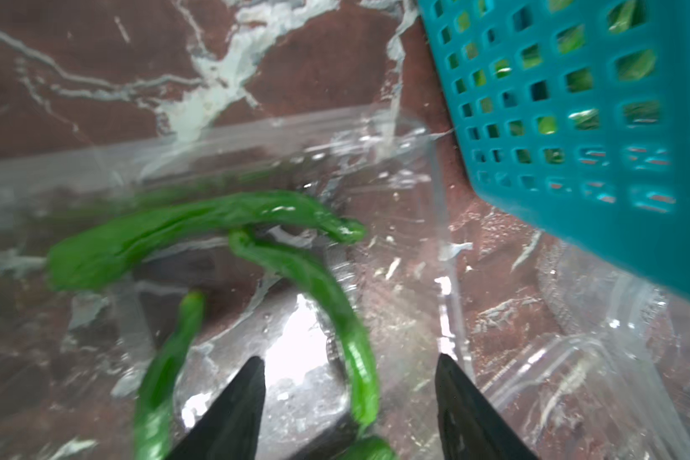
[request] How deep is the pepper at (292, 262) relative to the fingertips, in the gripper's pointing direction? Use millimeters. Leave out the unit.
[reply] 33
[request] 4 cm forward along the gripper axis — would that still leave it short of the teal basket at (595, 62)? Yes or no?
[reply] no
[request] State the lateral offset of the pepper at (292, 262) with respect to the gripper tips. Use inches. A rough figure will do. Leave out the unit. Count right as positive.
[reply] -1
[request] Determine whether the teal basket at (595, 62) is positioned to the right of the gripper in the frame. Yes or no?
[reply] yes
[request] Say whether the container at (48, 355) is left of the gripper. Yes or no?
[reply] yes
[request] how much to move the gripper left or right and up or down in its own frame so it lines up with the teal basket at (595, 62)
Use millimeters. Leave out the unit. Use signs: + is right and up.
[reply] [65, 86]
